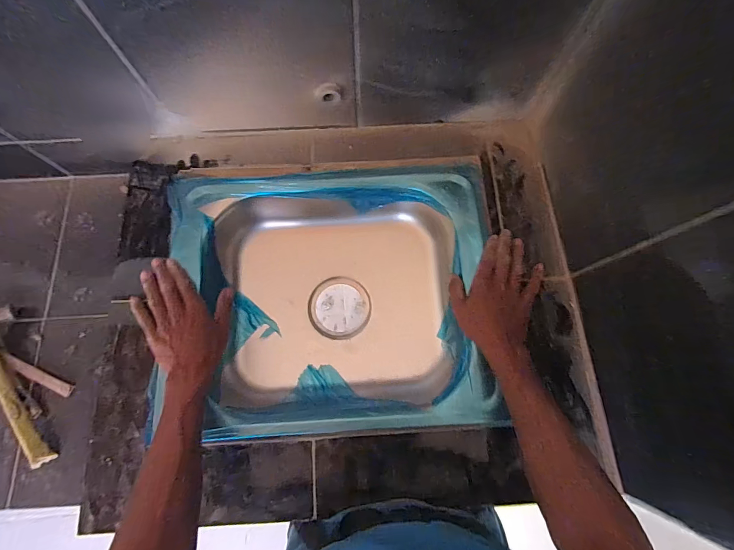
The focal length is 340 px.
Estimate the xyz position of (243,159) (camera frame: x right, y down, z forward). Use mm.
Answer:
(-211, -198, 582)

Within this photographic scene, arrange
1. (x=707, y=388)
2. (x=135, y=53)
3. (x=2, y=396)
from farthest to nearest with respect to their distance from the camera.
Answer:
(x=2, y=396)
(x=135, y=53)
(x=707, y=388)

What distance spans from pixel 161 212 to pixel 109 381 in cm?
26.5

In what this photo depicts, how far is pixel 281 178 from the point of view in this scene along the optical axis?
58.5 centimetres

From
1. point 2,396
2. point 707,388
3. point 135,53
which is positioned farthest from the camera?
point 2,396

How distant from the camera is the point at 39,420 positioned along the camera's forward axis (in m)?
0.577

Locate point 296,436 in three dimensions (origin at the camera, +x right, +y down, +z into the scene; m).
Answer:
(-0.095, 0.218, 0.461)

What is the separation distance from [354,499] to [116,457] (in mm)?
323

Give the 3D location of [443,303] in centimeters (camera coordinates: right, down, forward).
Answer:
(13.2, 5.0, 59.0)

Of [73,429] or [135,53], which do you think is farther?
[73,429]

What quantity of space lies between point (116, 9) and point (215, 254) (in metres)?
0.325

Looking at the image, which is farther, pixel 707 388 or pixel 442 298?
pixel 442 298

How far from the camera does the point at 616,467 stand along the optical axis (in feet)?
1.450

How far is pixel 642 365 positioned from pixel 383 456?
0.343 m

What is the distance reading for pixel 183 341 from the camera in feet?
1.491

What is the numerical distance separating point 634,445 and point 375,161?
54.7 centimetres

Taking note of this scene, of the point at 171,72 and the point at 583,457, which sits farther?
the point at 171,72

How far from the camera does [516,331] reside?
17.94 inches

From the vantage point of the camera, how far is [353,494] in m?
0.449

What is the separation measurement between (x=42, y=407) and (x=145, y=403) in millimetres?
279

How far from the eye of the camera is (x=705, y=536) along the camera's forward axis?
0.336m

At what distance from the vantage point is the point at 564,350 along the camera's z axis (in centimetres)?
49.2

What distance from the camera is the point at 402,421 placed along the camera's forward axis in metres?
0.470
